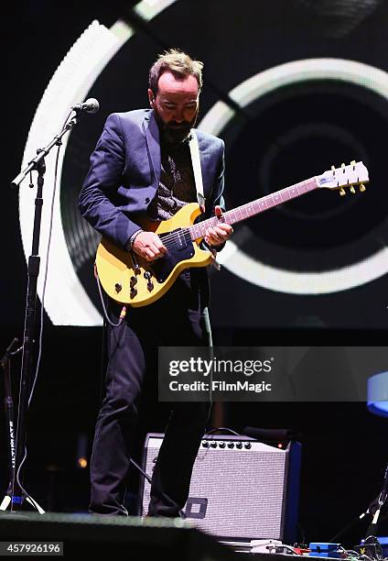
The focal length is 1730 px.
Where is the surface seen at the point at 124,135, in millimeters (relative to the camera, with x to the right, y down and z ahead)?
(-260, -547, 6508)

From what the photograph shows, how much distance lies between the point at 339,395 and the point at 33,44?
2.69 meters

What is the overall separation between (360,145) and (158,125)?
3031mm

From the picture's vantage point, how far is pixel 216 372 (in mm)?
9086

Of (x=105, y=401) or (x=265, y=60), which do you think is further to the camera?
(x=265, y=60)

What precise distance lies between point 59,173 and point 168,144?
10.8ft

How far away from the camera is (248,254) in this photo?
9.42m

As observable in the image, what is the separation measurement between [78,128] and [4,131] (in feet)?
1.43

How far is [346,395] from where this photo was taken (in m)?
9.27

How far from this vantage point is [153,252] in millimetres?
6062

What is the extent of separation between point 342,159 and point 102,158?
124 inches

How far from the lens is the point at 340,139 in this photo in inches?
372

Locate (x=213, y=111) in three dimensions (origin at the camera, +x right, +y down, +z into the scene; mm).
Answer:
(109, -938, 9594)

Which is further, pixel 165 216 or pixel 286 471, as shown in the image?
pixel 286 471

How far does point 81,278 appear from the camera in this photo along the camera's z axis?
9.51 meters

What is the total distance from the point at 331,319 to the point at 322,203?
27.6 inches

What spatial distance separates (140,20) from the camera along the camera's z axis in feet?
32.1

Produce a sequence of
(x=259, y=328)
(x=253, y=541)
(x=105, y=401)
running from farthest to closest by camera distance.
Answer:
1. (x=259, y=328)
2. (x=253, y=541)
3. (x=105, y=401)

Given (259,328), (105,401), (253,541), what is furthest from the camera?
(259,328)

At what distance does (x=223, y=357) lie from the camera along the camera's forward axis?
9125 millimetres

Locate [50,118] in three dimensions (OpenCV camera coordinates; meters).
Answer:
(-0.81, -0.91, 9.75)

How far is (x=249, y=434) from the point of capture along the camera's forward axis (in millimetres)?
7859

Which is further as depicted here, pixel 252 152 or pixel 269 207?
pixel 252 152
